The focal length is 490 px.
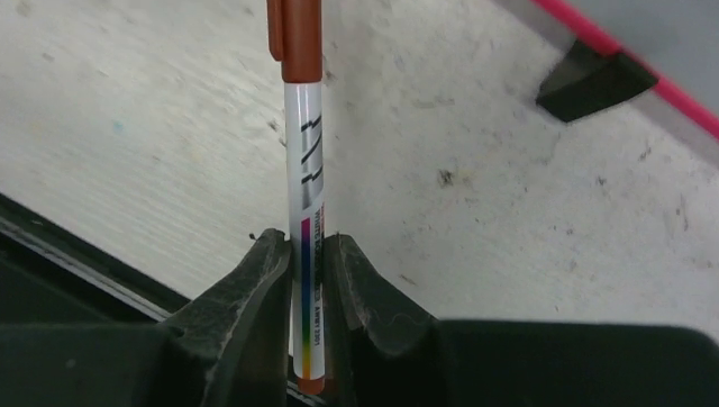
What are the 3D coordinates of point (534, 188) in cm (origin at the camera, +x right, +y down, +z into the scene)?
(6.0, -0.5, 17.3)

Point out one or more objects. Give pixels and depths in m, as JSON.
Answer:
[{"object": "capped brown marker", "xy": [302, 156], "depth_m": 0.134}]

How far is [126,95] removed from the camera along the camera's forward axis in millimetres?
166

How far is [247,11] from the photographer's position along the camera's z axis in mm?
154

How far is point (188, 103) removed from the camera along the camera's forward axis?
0.17m

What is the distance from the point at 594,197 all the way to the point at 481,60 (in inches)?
2.45

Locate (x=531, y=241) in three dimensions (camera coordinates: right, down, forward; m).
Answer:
(0.061, 0.013, 0.181)

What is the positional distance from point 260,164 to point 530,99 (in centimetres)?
9.4

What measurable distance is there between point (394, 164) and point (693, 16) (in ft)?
0.32

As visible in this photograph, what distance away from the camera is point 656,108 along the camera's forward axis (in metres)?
0.16

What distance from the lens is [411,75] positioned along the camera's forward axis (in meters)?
0.16

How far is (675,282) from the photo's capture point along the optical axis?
0.18m

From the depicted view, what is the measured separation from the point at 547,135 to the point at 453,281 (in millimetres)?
62

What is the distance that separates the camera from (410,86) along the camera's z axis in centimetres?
16.2

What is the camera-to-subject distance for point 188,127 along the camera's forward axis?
170 mm

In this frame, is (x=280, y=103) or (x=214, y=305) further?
(x=280, y=103)

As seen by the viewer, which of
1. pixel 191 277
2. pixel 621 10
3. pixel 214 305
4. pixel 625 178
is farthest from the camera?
pixel 191 277
